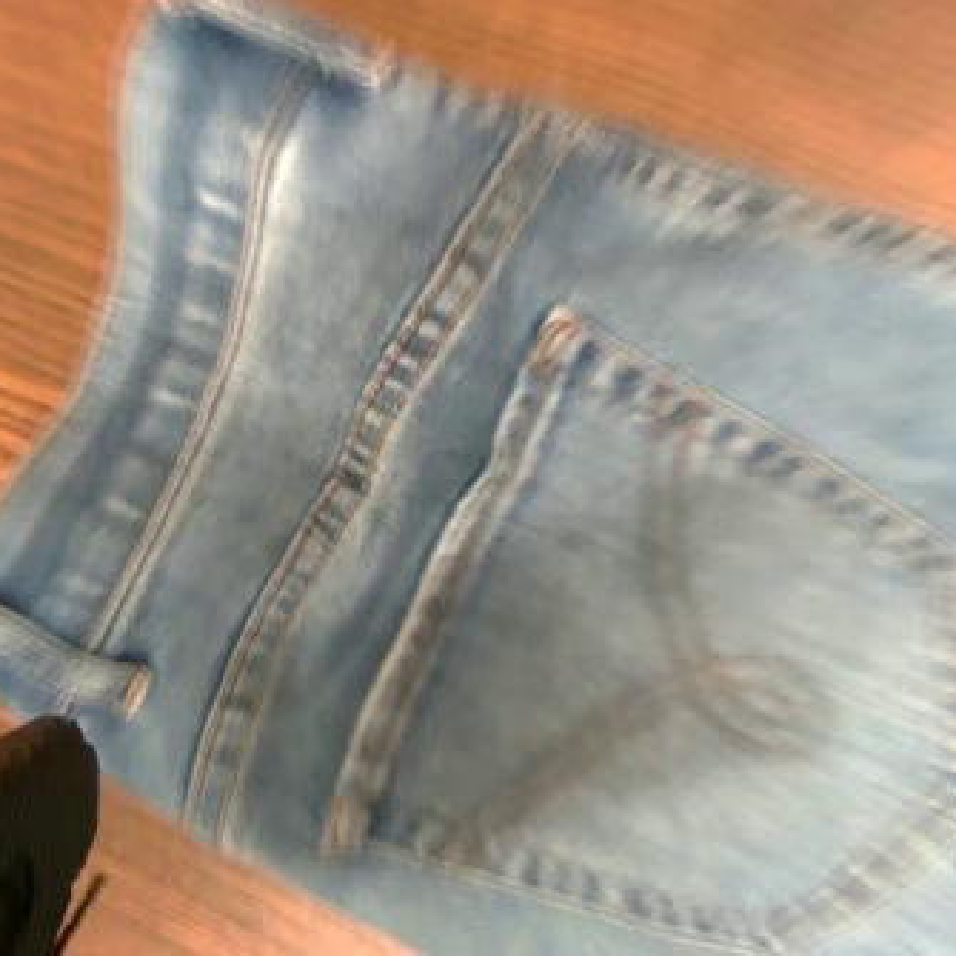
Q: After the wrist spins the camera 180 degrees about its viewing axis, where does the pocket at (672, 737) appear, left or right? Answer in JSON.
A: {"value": "left"}
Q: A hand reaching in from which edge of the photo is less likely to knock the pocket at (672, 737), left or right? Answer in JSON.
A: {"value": "left"}
